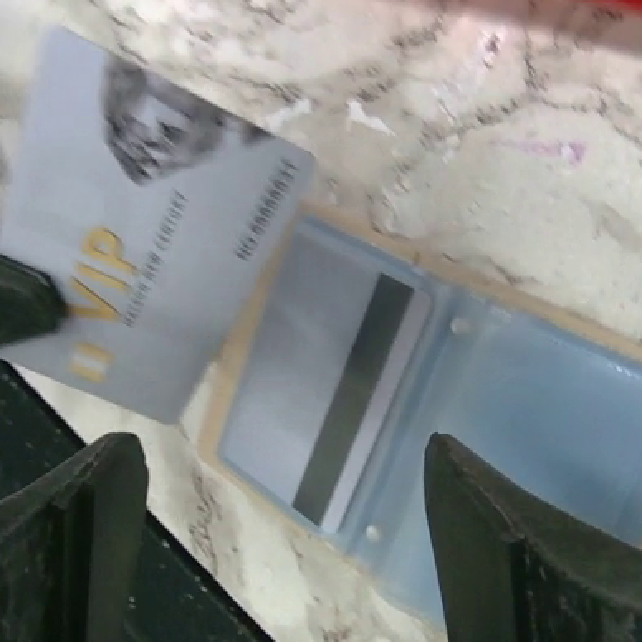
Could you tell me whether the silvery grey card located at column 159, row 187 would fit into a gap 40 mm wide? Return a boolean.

False

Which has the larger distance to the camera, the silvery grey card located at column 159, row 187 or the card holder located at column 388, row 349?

The card holder.

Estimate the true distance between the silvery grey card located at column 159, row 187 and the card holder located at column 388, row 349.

Approx. 104 mm.

